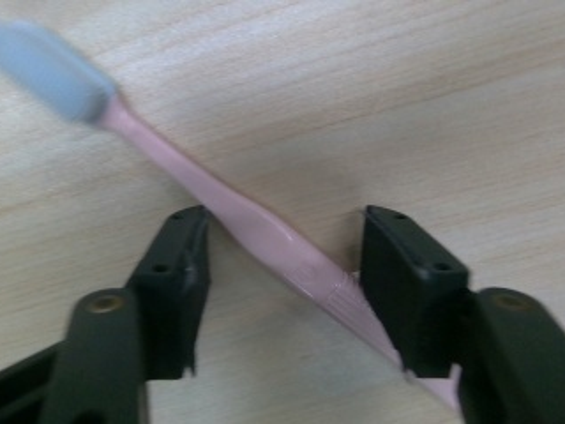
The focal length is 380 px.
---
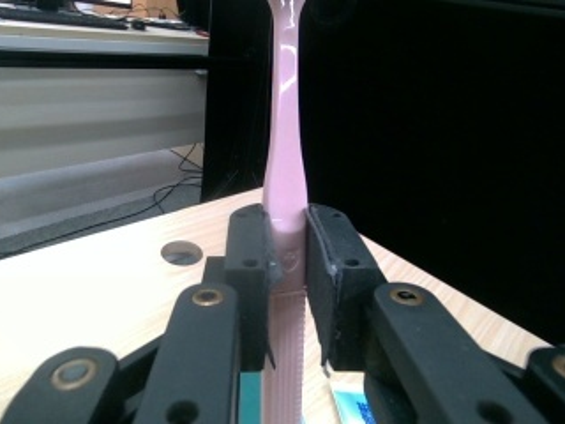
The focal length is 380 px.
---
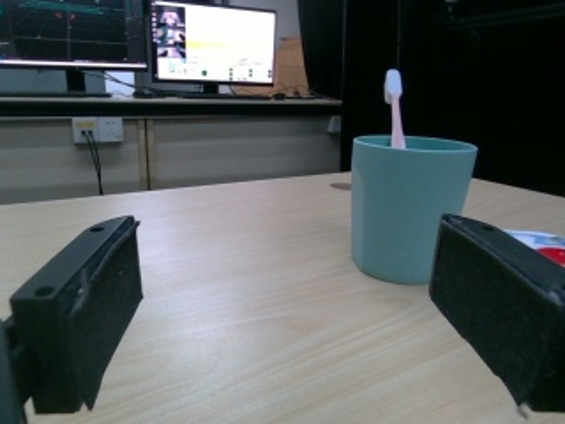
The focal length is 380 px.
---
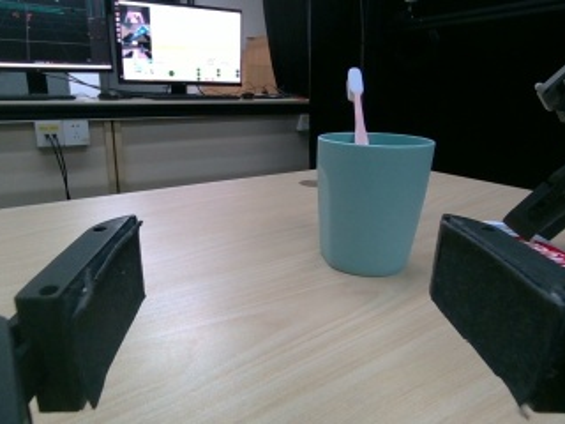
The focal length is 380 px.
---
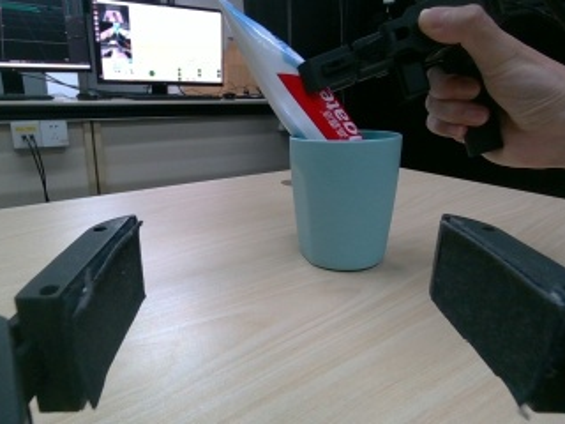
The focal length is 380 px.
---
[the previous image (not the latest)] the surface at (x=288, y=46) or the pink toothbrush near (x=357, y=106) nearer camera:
The pink toothbrush near (x=357, y=106)
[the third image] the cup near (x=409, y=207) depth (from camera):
11 inches
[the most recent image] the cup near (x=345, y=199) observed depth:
11 inches
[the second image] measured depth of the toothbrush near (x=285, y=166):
4 inches
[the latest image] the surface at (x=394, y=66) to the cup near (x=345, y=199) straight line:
4 inches
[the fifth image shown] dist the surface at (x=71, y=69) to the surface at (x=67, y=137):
17 inches
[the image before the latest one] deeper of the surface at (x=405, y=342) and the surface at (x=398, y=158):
The surface at (x=398, y=158)
